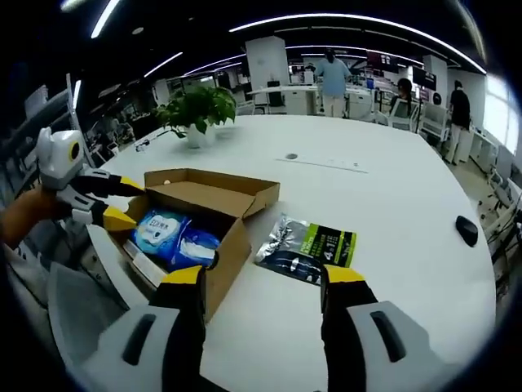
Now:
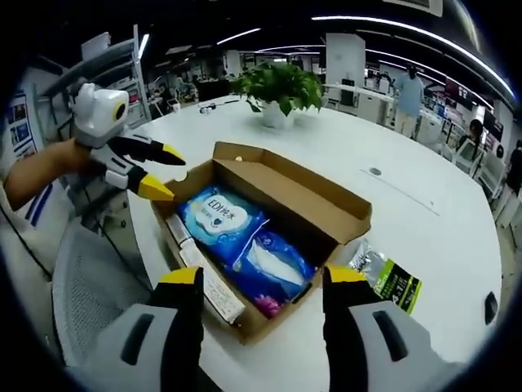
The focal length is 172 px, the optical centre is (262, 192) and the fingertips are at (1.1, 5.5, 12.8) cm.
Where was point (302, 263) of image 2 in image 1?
[216, 243]
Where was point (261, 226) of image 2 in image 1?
[186, 227]
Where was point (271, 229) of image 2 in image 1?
[197, 227]
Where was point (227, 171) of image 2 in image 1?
[158, 194]
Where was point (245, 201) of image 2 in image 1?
[175, 213]
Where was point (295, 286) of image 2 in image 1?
[211, 259]
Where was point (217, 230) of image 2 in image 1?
[158, 240]
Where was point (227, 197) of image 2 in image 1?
[162, 214]
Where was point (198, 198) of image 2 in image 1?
[142, 222]
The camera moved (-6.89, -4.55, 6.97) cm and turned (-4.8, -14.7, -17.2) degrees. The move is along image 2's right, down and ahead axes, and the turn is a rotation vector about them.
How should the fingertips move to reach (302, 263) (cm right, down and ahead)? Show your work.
Same point in image 1: (216, 243)
Lens distortion: too large to triangulate
Depth ≈ 20.0 cm
Right of the camera ≈ 5.1 cm
Down from the camera ≈ 8.9 cm
From the fingertips = (right, down, depth) − fingertips = (5.1, 8.9, 20.0) − (1.1, 5.5, 12.8) = (4.0, 3.4, 7.2) cm
Would the fingertips close on that exact spot? no
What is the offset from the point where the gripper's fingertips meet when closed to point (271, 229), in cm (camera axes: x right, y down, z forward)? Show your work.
Same point in image 1: (197, 227)
Lens distortion: too large to triangulate
Depth ≈ 25.9 cm
Right of the camera = (x − centre x) × depth ÷ focal length = (271 − 262) × 25.9 ÷ 172 = 1.4 cm
Down from the camera = (y − centre y) × depth ÷ focal length = (229 − 192) × 25.9 ÷ 172 = 5.6 cm
From the fingertips = (right, down, depth) − fingertips = (1.4, 5.6, 25.9) − (1.1, 5.5, 12.8) = (0.3, 0.1, 13.1) cm
Would the fingertips close on that exact spot? no
